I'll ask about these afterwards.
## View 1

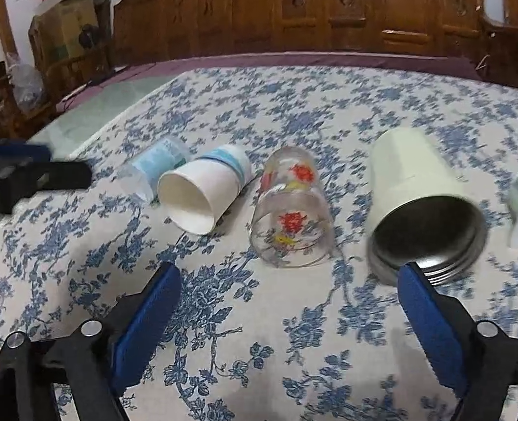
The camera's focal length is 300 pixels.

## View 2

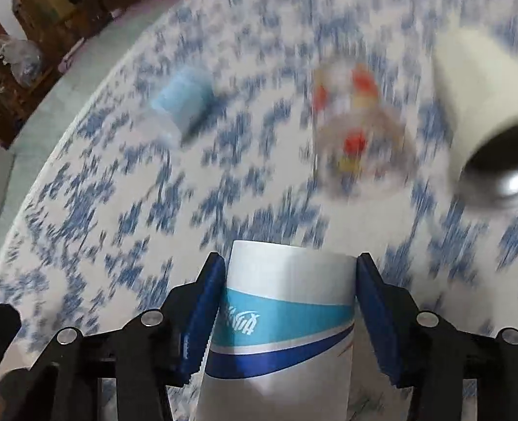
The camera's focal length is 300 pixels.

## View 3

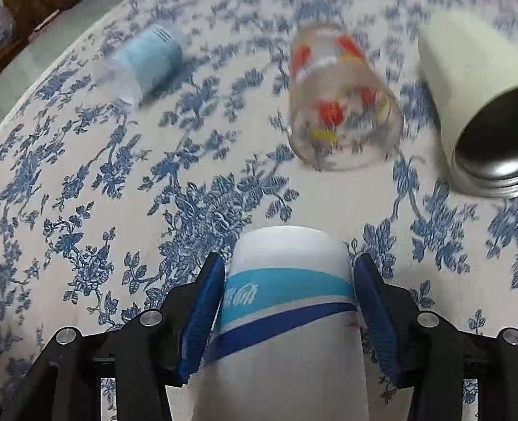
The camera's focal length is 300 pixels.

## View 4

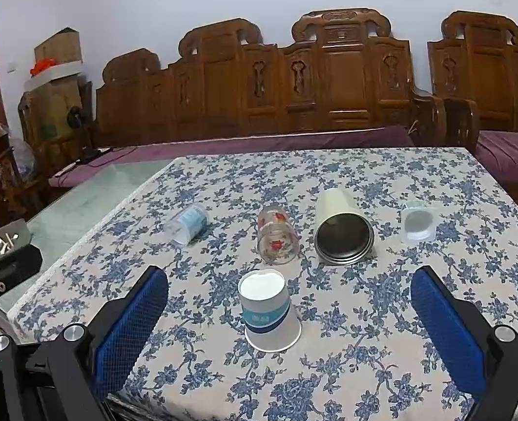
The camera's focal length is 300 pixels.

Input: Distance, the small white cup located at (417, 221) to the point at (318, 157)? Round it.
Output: 46 cm
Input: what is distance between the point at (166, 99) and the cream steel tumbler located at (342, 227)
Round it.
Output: 163 cm
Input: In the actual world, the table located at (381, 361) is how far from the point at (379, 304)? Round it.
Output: 9 cm
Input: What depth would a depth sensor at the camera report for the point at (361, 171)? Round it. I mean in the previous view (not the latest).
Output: 18 cm
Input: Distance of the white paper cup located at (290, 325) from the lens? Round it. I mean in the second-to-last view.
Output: 9 cm
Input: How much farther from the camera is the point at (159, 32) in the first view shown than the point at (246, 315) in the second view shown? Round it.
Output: 137 cm
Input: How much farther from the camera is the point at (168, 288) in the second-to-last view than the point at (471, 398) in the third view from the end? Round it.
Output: 6 cm
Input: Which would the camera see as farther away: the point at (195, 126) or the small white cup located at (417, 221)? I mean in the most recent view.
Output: the point at (195, 126)
